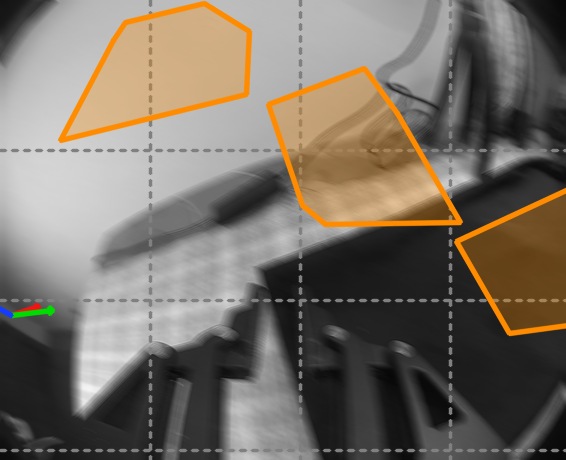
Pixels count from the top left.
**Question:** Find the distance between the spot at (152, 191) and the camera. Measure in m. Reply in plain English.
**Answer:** About 0.234m.

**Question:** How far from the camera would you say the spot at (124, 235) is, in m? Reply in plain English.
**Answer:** Estimated at 0.244m.

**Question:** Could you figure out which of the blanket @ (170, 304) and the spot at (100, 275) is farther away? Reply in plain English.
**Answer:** Looks like the spot at (100, 275).

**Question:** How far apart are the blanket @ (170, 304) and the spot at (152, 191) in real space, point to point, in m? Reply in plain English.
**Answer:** It's about 0.148m.

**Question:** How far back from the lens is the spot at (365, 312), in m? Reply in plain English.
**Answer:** The camera is 0.121m from the spot at (365, 312).

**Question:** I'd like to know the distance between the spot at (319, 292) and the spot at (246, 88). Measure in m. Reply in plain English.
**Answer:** ~0.190m

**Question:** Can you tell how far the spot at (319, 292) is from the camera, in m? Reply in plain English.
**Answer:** Somewhere near 0.137m.

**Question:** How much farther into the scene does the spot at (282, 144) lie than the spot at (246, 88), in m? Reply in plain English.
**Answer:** Just about 0.057m.

